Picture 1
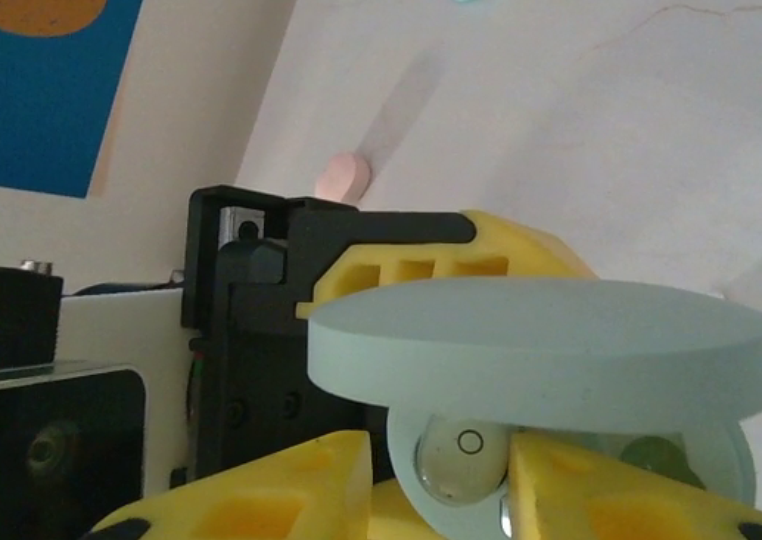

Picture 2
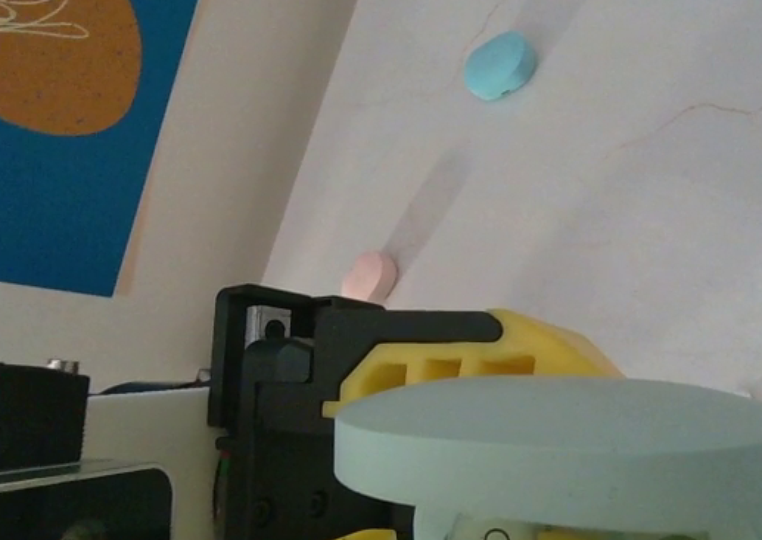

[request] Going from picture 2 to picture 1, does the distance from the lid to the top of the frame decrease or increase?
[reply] decrease
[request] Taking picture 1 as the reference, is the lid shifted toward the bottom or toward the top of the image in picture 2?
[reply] toward the bottom
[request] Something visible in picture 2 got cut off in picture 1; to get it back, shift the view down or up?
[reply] up
